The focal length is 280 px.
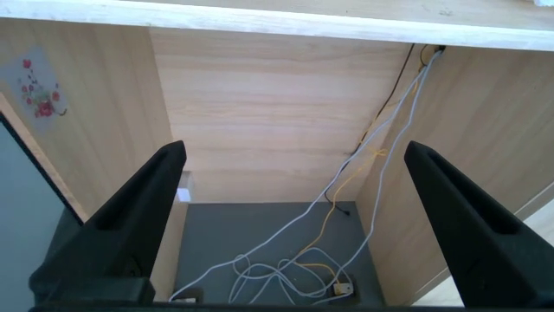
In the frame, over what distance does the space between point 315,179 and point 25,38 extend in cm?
96.5

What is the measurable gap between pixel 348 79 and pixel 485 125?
1.189 feet

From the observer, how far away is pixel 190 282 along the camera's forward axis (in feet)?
3.362

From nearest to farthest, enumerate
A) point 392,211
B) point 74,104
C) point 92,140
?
point 74,104 < point 92,140 < point 392,211

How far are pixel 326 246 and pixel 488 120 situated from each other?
70.4cm

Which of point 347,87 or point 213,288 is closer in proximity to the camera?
point 347,87

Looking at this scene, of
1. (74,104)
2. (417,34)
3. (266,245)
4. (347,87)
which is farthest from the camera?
(266,245)

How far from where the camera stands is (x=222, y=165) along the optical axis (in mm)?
1060

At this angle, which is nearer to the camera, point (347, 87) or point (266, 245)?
point (347, 87)

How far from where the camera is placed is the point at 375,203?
43.74 inches

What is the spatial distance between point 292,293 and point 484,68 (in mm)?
863

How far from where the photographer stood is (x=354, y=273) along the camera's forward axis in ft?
3.596

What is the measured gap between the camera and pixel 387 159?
102.1 cm

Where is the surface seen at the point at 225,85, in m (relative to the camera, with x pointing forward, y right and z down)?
(0.834, -0.144, -0.228)

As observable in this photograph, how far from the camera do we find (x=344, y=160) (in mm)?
1103

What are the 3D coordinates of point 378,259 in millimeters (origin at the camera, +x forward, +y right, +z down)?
(1094, 377, 344)

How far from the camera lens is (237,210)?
1.205 m

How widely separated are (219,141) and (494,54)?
757mm

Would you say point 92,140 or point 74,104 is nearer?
point 74,104

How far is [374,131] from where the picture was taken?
1.001 m

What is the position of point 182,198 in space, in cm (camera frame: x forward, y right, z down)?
(103.2, -32.8, 11.5)

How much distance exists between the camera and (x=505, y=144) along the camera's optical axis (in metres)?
0.599

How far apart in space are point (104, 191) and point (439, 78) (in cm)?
82.1
